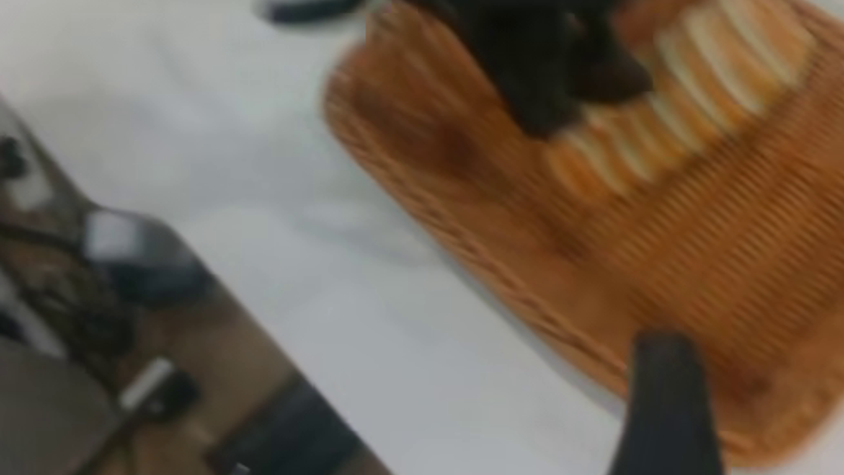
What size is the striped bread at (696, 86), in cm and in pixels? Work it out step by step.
Actual size ≈ 14.4 cm
Edges: (572, 194), (789, 8)
Size in pixels = sqrt((789 - 572)^2 + (194 - 8)^2) = 286 px
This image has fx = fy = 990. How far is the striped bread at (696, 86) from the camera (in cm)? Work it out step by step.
Distance = focal length * actual size / size in pixels = 990 * 14.4 / 286 = 49.8 cm
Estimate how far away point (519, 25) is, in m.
0.43
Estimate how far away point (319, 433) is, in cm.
123.0
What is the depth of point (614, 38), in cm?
46.7
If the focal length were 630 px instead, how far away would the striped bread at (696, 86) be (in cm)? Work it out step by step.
Distance = focal length * actual size / size in pixels = 630 * 14.4 / 286 = 31.7 cm
